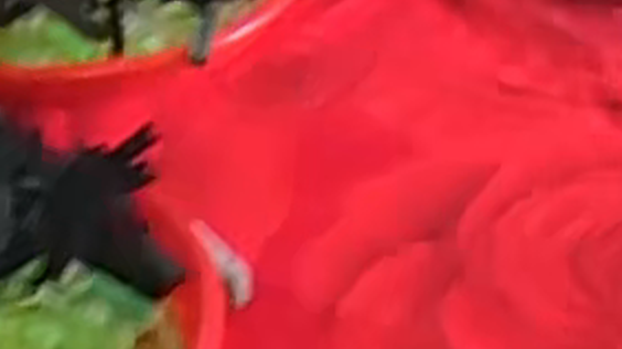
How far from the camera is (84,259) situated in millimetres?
467

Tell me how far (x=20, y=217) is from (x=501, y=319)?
192mm

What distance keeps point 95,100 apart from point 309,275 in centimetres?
16.8

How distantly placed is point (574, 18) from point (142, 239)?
0.334 meters

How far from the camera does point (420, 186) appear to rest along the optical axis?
0.585 m

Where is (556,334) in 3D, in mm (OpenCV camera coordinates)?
(96, 62, 496)

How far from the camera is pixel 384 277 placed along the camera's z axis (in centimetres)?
52.1

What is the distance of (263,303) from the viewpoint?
19.88 inches

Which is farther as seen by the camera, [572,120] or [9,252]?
[572,120]

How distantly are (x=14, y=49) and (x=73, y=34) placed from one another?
0.032 m

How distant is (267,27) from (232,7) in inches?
0.88

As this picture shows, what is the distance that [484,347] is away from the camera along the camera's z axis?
0.486 meters

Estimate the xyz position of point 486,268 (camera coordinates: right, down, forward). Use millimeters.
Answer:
(74, 40, 534)

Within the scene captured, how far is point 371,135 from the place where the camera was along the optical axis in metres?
0.622

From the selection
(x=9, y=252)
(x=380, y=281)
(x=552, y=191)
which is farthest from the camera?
(x=552, y=191)

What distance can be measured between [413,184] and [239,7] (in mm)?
166

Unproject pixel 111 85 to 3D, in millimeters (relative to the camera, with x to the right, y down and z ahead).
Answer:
(-101, -45, 627)

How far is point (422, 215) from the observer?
570 millimetres

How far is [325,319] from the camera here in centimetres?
50.1

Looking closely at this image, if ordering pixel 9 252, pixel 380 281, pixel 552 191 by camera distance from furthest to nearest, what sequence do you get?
pixel 552 191
pixel 380 281
pixel 9 252

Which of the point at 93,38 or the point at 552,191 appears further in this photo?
the point at 93,38

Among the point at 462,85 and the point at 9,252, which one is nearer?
the point at 9,252

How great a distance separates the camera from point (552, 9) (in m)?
0.722
